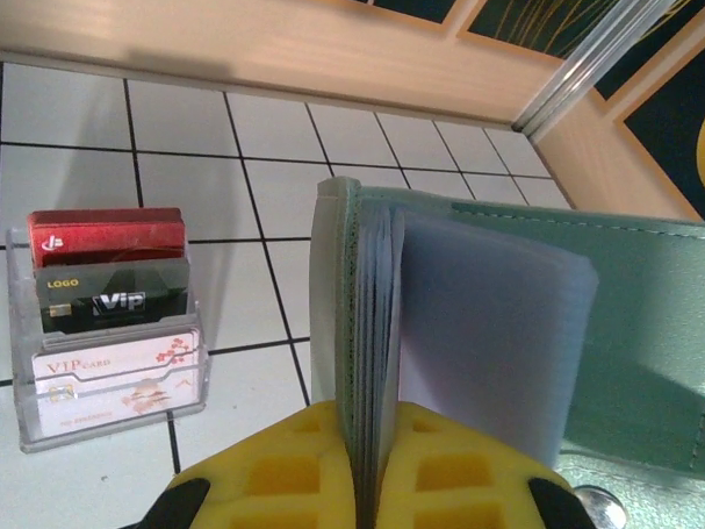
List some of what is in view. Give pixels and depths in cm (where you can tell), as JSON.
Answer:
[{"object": "clear stand", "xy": [47, 433]}, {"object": "white VIP card", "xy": [122, 376], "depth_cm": 27.5}, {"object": "red card", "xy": [107, 234], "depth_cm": 27.9}, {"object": "card holder", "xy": [488, 329]}, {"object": "black VIP card", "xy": [116, 300], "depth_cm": 28.7}]

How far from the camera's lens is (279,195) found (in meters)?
0.46

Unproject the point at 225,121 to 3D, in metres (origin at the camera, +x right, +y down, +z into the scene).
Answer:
(-0.133, -0.150, 0.479)

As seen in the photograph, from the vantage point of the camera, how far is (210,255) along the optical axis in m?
0.39

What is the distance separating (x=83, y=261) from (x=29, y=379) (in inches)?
2.86

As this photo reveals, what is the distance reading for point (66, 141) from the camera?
0.39 m

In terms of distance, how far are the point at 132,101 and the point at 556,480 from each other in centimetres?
48.4

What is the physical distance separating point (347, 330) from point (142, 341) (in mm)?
235

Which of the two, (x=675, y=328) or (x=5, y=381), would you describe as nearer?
(x=675, y=328)

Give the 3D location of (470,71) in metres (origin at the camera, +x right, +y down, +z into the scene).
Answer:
(0.170, -0.277, 0.657)

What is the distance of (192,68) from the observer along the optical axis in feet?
1.66

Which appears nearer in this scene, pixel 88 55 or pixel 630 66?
pixel 88 55

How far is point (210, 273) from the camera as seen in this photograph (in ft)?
1.24

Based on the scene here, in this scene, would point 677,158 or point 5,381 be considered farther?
point 677,158

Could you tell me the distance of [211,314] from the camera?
0.36 meters

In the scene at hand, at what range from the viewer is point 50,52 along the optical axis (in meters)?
0.44

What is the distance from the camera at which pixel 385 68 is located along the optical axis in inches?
23.55

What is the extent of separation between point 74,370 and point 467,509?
266 millimetres
